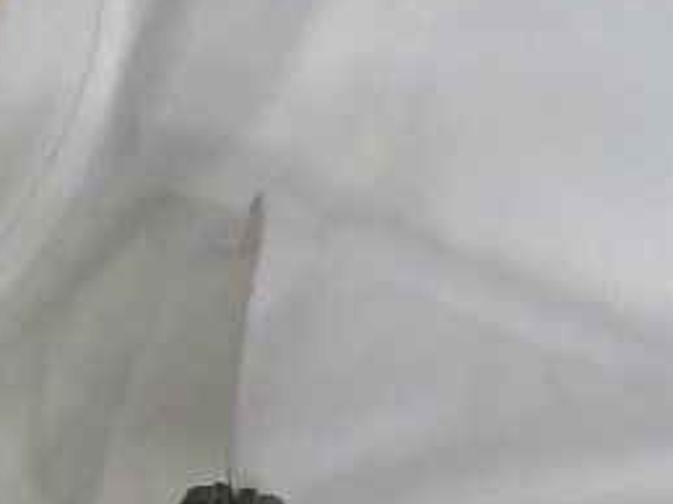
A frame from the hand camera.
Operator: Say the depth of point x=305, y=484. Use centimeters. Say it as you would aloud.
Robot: Twenty-two centimetres
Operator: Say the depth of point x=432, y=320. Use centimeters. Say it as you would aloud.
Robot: Twenty-three centimetres
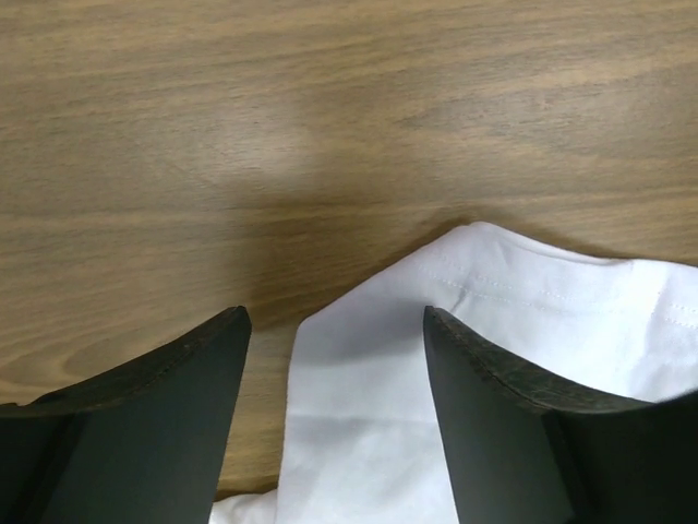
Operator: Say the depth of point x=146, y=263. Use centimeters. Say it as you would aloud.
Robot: Fifteen centimetres
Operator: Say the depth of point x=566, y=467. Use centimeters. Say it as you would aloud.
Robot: Six centimetres
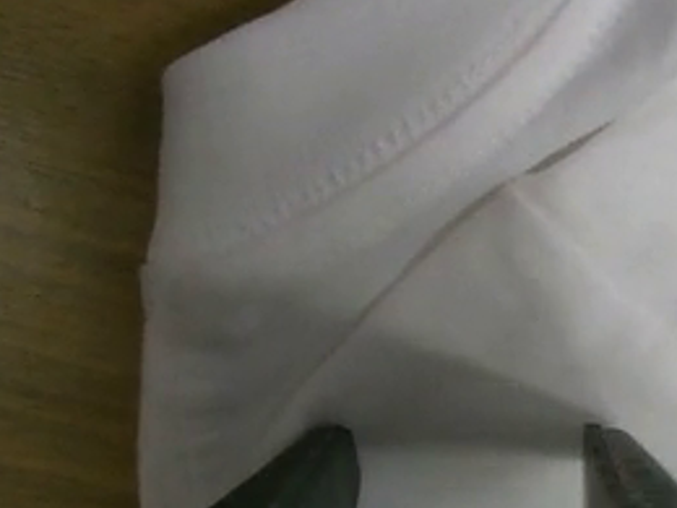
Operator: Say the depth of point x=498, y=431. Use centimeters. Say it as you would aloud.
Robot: Fifteen centimetres
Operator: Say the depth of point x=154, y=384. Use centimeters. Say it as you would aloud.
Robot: Fifteen centimetres
